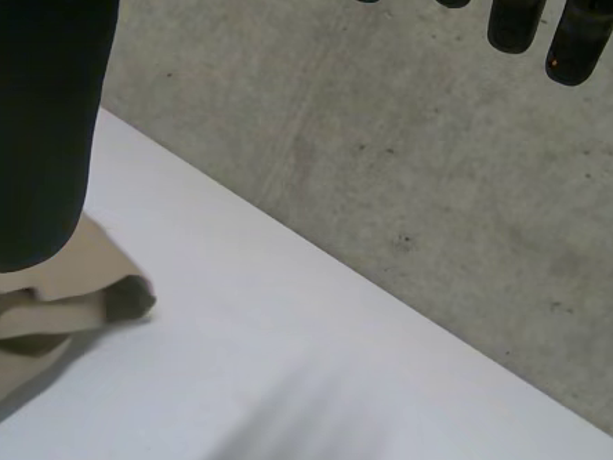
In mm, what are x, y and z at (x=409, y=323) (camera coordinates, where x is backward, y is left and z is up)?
(-683, -130, -118)

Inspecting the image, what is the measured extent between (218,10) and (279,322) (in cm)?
45.1

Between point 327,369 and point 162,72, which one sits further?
point 162,72

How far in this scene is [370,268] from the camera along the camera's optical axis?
2.435ft

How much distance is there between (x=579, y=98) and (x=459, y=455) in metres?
0.412

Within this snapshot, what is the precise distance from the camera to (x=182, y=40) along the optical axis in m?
0.782

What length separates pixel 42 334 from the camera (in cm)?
38.7

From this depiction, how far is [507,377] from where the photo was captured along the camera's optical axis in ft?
2.208

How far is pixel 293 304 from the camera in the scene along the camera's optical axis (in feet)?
1.980

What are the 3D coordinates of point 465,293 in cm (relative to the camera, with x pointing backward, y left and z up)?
(-70.0, -20.8, -8.2)

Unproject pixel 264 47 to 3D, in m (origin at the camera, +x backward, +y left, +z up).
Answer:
(-0.737, 0.057, 0.249)

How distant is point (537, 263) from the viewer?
25.88 inches

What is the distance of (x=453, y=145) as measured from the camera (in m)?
0.667

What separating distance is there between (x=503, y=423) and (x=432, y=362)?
9.8cm

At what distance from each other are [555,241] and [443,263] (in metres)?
0.141

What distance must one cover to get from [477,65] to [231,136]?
35.2 cm

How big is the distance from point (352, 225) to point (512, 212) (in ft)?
0.689

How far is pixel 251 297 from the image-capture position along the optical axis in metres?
0.584

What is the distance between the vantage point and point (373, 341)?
1.999ft

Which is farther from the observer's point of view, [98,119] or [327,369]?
[98,119]
